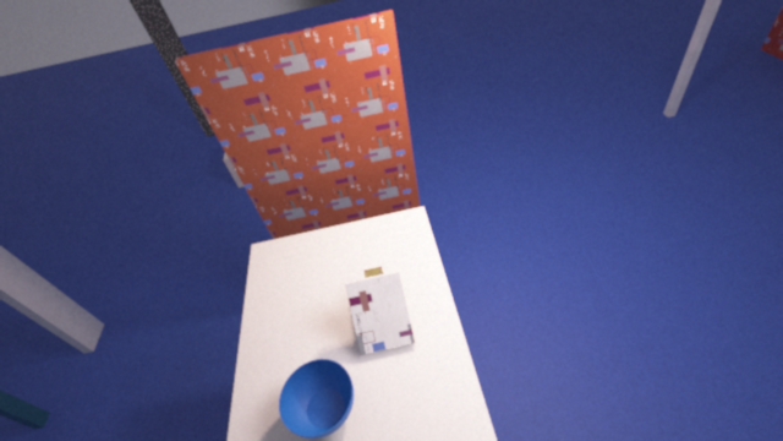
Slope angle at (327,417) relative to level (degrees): 0 degrees
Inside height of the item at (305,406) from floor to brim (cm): 6.6 centimeters
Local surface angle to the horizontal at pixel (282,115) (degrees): 90 degrees
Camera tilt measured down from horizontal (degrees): 45 degrees
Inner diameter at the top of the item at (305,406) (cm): 14.0 centimeters
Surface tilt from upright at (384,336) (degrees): 47 degrees
